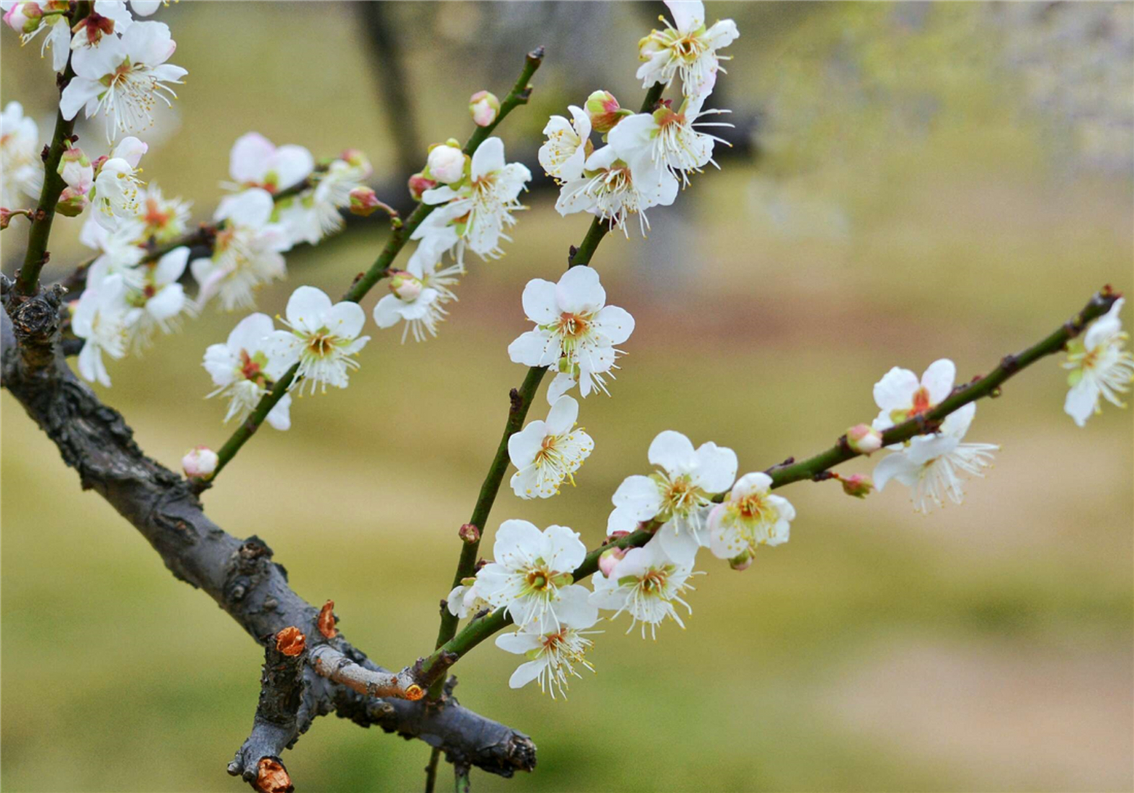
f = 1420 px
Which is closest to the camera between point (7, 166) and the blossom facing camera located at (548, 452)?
The blossom facing camera located at (548, 452)
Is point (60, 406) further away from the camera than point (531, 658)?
Yep
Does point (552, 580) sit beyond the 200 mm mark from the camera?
Yep
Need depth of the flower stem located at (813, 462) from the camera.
254 mm
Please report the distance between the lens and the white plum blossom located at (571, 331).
275 mm
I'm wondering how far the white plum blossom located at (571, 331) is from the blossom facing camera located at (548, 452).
25 mm
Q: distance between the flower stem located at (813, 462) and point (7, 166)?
228 mm
